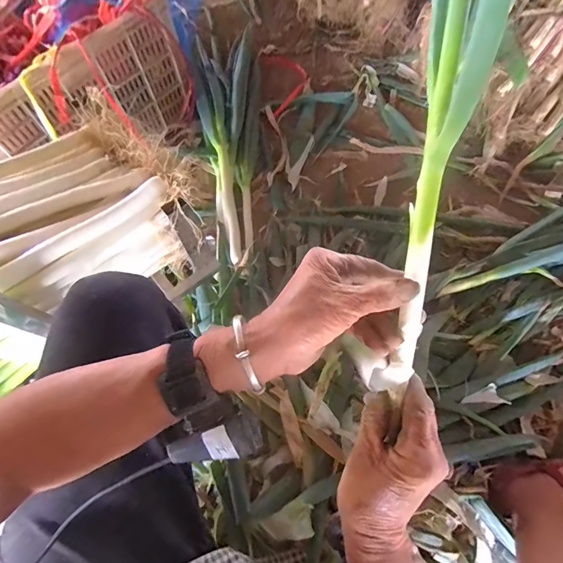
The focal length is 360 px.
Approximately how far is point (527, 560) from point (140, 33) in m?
1.195

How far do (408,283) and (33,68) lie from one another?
2.672 ft

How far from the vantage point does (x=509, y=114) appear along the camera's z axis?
0.888 meters

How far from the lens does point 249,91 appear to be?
3.332 feet

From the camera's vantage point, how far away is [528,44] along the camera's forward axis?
0.848 metres

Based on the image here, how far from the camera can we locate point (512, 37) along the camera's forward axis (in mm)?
866

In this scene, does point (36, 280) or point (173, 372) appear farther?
point (36, 280)

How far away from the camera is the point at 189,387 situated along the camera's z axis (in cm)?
26.0

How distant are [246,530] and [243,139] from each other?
856mm

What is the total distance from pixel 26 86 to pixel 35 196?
324mm

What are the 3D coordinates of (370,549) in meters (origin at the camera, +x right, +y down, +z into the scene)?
(0.067, 0.201, 0.273)

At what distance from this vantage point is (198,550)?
365 mm

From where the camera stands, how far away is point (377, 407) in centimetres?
30.2

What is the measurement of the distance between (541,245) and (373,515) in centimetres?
78.0

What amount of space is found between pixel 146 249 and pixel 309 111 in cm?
69.2

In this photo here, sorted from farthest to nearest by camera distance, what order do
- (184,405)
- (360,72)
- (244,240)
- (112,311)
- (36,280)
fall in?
1. (360,72)
2. (244,240)
3. (36,280)
4. (112,311)
5. (184,405)

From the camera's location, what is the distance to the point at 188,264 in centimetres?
68.0

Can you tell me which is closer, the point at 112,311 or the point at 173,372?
the point at 173,372

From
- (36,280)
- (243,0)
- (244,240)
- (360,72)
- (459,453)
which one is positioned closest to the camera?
(36,280)

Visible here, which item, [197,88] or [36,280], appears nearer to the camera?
[36,280]

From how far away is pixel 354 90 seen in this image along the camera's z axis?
41.47 inches

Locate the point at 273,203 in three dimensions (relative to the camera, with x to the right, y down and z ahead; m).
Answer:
(-0.020, -0.197, 0.913)

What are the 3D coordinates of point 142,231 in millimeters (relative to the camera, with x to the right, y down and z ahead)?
(-209, -75, 546)
